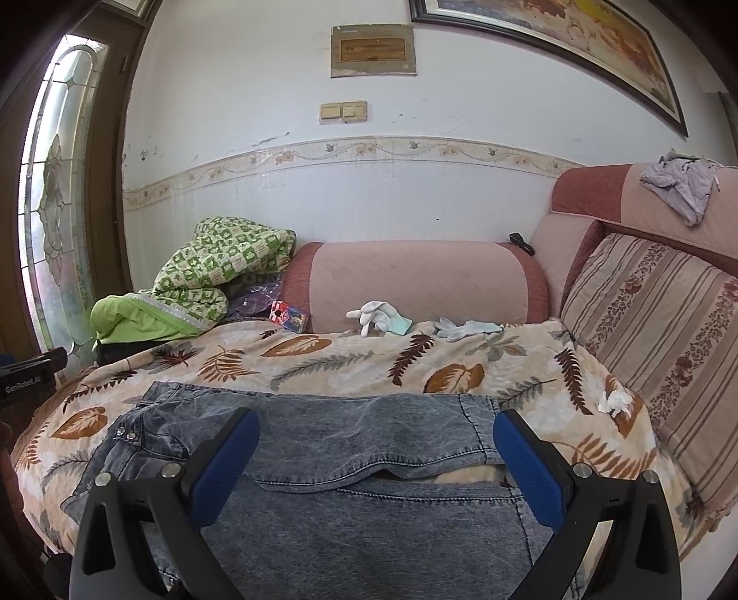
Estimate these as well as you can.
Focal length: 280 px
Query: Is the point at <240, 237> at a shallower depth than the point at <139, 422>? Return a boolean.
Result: False
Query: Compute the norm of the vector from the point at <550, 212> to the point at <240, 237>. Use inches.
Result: 45.8
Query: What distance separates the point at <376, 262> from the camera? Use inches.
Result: 30.7
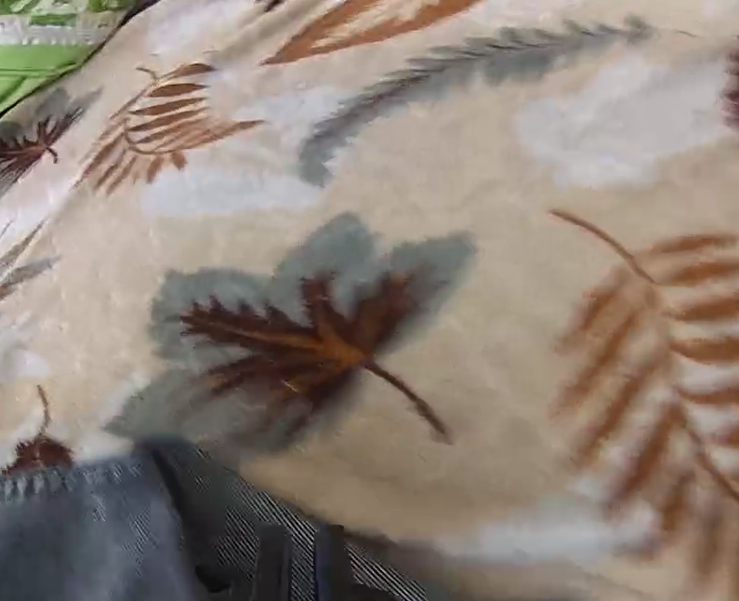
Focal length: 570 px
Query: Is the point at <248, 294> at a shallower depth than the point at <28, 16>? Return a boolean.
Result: True
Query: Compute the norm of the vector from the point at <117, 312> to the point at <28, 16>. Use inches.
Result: 14.2
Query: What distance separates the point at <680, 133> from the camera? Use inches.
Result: 9.4
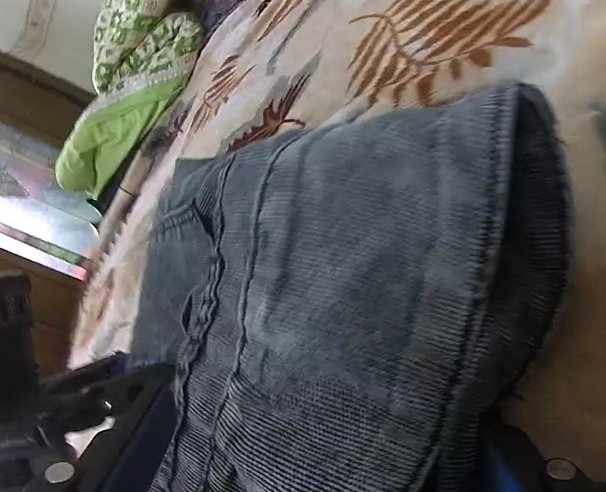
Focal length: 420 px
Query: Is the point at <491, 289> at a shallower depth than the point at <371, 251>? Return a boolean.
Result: True
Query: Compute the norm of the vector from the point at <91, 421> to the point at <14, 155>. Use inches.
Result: 48.2
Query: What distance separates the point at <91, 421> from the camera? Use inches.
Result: 6.7
